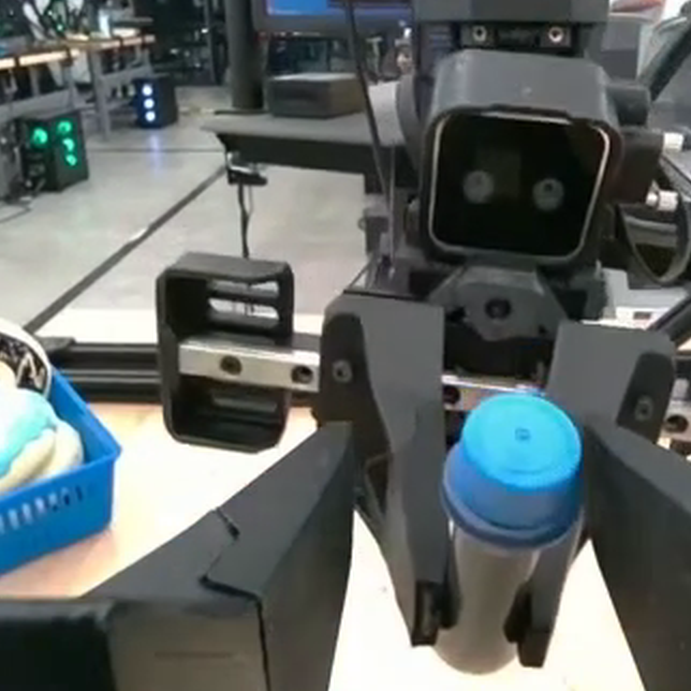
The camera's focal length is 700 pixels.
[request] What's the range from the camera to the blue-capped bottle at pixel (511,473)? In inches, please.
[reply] 4 in
